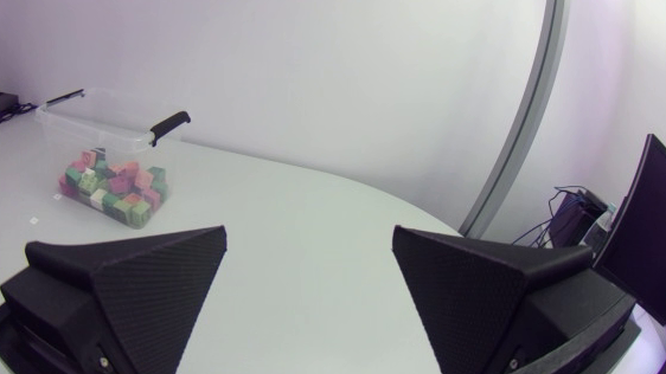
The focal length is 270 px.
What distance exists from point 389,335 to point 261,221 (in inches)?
12.26

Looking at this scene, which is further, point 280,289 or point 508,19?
point 508,19

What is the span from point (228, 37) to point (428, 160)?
692 mm

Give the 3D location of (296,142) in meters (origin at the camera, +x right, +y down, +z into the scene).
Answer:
(-0.101, -0.124, 0.742)

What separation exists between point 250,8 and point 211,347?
0.701 meters

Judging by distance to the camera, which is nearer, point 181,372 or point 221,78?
point 181,372

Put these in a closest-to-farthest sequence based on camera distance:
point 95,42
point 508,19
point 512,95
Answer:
point 95,42 < point 508,19 < point 512,95

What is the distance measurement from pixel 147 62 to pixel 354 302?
0.770 metres

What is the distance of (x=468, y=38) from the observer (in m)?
0.638

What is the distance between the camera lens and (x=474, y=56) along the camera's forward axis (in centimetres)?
66.9

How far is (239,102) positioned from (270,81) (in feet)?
0.333

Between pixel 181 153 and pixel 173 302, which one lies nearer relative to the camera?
pixel 173 302

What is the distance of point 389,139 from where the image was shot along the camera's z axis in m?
0.773

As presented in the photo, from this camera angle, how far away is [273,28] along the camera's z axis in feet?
1.891

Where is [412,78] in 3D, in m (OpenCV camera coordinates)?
(0.229, -0.298, 0.689)

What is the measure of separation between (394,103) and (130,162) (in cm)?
65.3

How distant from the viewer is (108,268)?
0.038 metres

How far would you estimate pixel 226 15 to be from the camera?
1.767ft

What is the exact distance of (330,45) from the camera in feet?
2.032

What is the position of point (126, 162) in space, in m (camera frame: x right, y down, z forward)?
(-0.283, -0.027, 0.290)

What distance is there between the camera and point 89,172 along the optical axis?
0.300 meters

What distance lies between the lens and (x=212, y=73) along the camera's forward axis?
61.0cm

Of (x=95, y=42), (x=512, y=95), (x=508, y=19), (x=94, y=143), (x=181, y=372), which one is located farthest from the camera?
(x=512, y=95)
